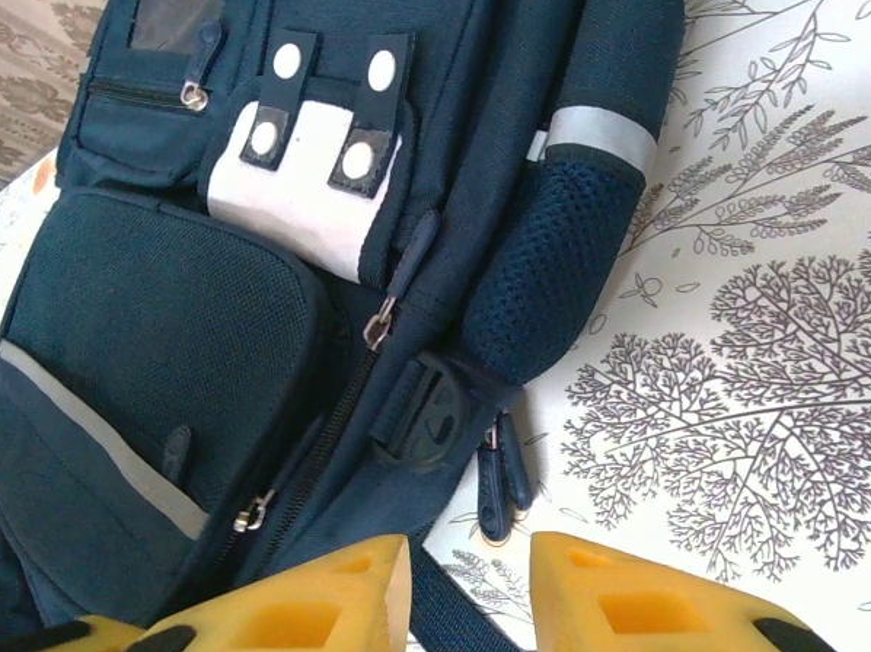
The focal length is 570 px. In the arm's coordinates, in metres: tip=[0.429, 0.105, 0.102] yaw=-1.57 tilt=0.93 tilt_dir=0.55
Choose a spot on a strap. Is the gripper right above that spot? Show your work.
Strap: at (469, 649)
Spot straight below the gripper: (644, 543)
Error right in the picture ≈ -0.061 m
Error up in the picture ≈ -0.033 m
Picture right, in the arm's axes = (cos(yaw), sin(yaw)) = (cos(-1.57), sin(-1.57)) = (0.001, -1.000)
Picture up, in the arm's axes = (-sin(yaw), cos(yaw)) = (1.000, 0.001)
Move = error right × picture right + error up × picture up = -0.061 × (0.001, -1.000) + (-0.033) × (1.000, 0.001) = (-0.033, 0.061) m
Goal = tip + move = (0.429, 0.105) + (-0.033, 0.061) = (0.396, 0.166) m
Distance to move = √((-0.033)² + 0.061²) = 0.069 m
Lined up (within 0.02 m)? 0.069 ≥ 0.02, so no
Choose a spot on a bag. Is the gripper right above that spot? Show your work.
Bag: at (337, 220)
Spot straight below the gripper: (644, 543)
Error right in the picture ≈ -0.081 m
Error up in the picture ≈ 0.109 m
Picture right, in the arm's axes = (cos(yaw), sin(yaw)) = (cos(-1.57), sin(-1.57)) = (0.001, -1.000)
Picture up, in the arm's axes = (-sin(yaw), cos(yaw)) = (1.000, 0.001)
Move = error right × picture right + error up × picture up = -0.081 × (0.001, -1.000) + 0.109 × (1.000, 0.001) = (0.109, 0.081) m
Goal = tip + move = (0.429, 0.105) + (0.109, 0.081) = (0.538, 0.186) m
Distance to move = √(0.109² + 0.081²) = 0.136 m
Lined up (within 0.02 m)? 0.136 ≥ 0.02, so no
